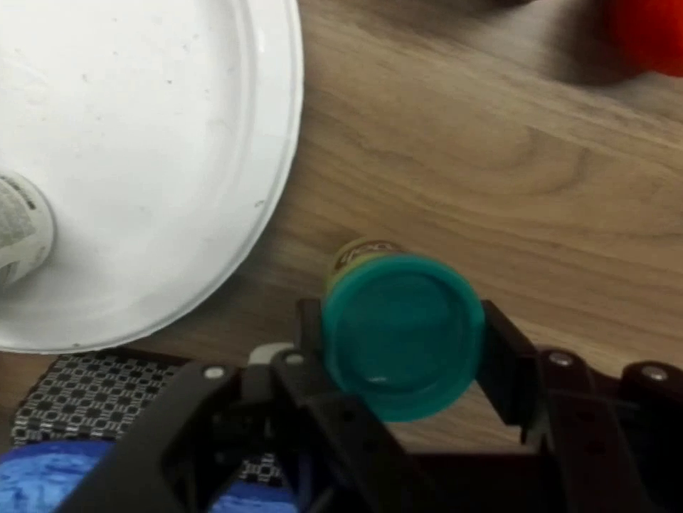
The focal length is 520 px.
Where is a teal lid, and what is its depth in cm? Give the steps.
Pixel: (401, 315)
Edge pixels: (403, 254), (403, 420)
Size in the image = 420 - 254 = 166 px
Actual size ~ 4.8 cm
Distance = focal length * actual size / size in the image = 520 * 4.8 / 166 = 15.0 cm
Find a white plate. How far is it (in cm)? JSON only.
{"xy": [126, 98], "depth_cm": 20.1}
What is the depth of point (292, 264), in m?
0.23
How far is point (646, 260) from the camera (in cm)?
22.7
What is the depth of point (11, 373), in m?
0.24
